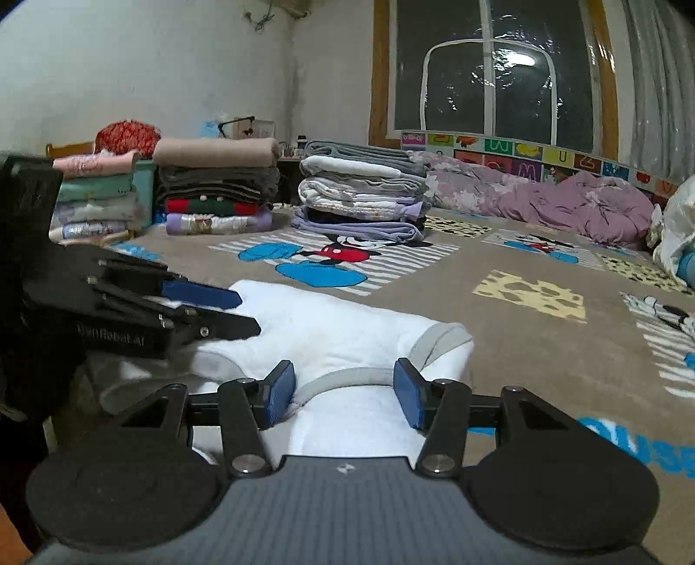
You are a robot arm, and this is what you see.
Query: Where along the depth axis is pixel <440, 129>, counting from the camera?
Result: 166.2 centimetres
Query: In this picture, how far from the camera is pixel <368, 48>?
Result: 173.0 centimetres
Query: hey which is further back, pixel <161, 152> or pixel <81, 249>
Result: pixel <161, 152>
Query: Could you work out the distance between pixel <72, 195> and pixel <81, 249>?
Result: 43.8 centimetres
